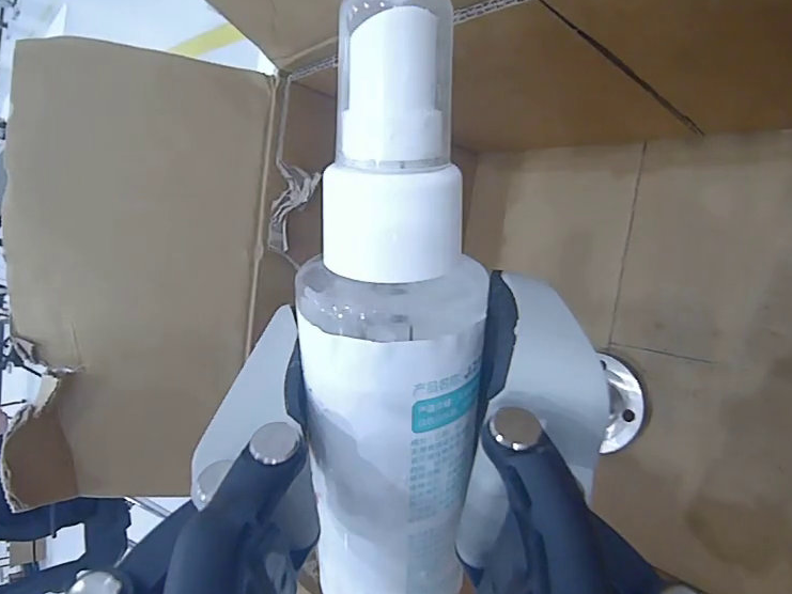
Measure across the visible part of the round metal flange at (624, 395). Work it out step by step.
True span ≈ 4.4 cm
Endpoints: (624, 362), (625, 446)
Apparent span = sqrt((625 - 624)^2 + (446 - 362)^2) = 84 px
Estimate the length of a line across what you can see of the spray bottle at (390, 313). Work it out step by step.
True span ≈ 3.7 cm
Endpoints: (297, 313), (485, 313)
Apparent span = 485 - 297 = 188 px
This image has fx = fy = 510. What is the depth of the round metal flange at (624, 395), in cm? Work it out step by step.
Depth = focal length * true span / apparent span = 510 * 4.4 / 84 = 26.7 cm
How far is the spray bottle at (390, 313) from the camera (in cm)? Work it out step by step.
Depth = focal length * true span / apparent span = 510 * 3.7 / 188 = 10.0 cm
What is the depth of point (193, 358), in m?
0.274
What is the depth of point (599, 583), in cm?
6.5
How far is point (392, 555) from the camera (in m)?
0.114
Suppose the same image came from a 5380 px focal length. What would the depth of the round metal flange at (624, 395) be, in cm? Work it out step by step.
Depth = focal length * true span / apparent span = 5380 * 4.4 / 84 = 281.8 cm
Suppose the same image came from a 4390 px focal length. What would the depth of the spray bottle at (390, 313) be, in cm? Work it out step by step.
Depth = focal length * true span / apparent span = 4390 * 3.7 / 188 = 86.4 cm
